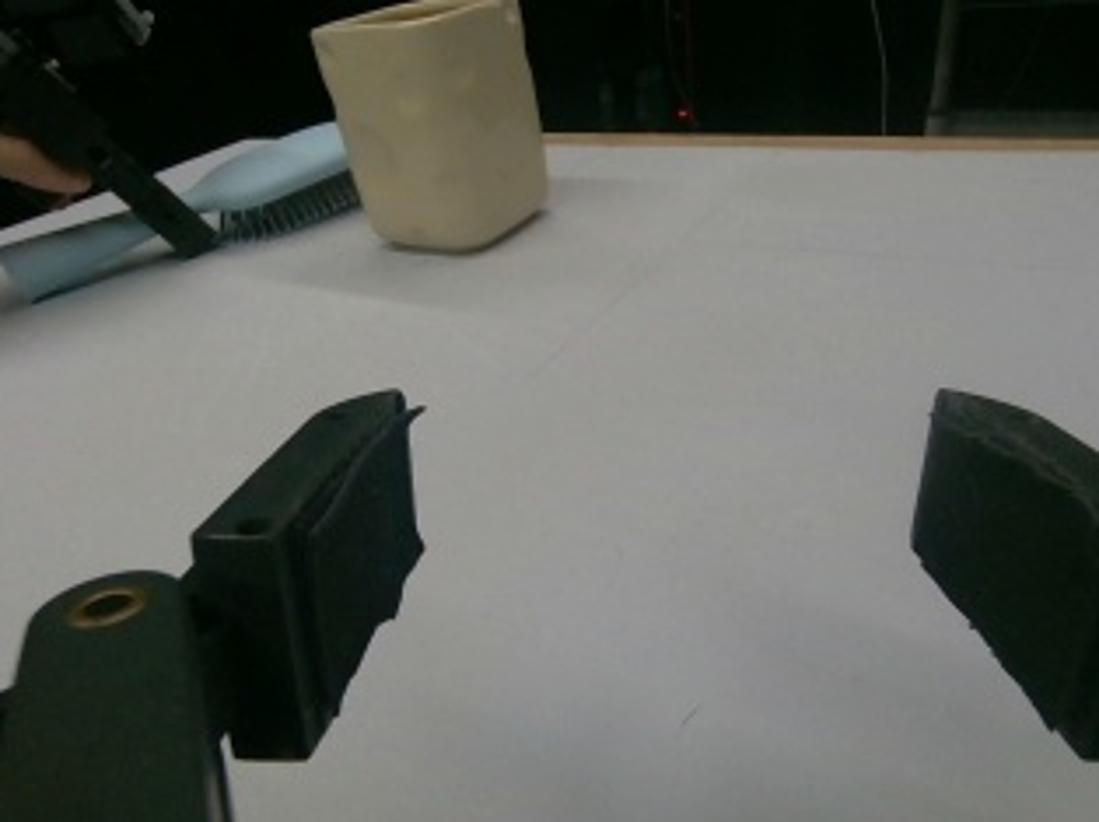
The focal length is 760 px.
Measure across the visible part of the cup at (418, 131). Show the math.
Real size ≈ 9.4 cm
Edge pixels: (347, 149), (534, 102)
Size in pixels = sqrt((534 - 347)^2 + (149 - 102)^2) = 193 px
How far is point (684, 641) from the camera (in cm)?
17.2
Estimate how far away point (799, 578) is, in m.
0.182
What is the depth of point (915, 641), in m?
0.164
